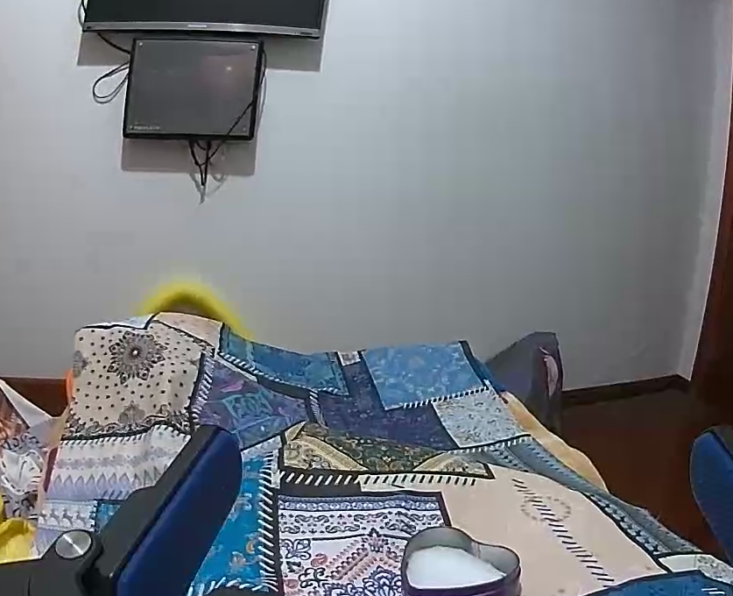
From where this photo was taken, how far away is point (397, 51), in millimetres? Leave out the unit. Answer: 1546
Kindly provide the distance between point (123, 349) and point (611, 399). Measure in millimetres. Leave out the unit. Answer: 1976
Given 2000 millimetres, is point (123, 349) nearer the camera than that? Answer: Yes.
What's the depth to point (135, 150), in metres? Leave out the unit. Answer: 1.451
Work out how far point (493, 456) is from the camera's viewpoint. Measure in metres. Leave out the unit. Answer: 0.772
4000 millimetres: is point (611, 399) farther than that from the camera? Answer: No.
